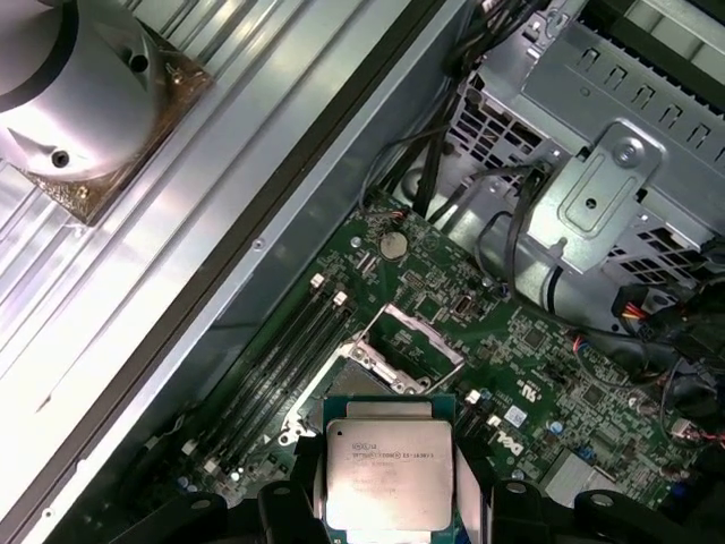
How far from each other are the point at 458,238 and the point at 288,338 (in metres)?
0.150

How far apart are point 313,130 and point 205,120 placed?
0.221 m

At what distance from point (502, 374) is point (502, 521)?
243mm

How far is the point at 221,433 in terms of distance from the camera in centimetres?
32.4

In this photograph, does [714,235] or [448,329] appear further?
[448,329]

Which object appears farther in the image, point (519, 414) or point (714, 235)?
point (519, 414)

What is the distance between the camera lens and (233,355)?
326 millimetres

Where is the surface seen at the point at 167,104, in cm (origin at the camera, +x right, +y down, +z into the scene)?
(-15.8, -14.0, 35.9)

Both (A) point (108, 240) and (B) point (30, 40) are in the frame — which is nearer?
(B) point (30, 40)

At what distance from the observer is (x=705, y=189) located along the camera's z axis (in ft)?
0.819

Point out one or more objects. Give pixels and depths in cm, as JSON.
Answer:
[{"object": "round coin battery", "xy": [393, 244], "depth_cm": 32.7}, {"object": "cpu cover", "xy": [436, 339], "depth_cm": 32.6}]

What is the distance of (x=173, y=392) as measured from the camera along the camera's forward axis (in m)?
0.261

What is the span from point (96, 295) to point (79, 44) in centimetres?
18.4

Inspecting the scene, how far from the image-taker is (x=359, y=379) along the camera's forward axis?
32.4cm

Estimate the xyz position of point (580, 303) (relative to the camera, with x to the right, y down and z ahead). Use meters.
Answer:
(0.167, 0.019, 0.341)

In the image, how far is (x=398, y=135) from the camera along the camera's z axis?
30.8 centimetres

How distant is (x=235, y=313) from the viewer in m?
0.249

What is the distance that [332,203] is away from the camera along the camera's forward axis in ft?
0.916
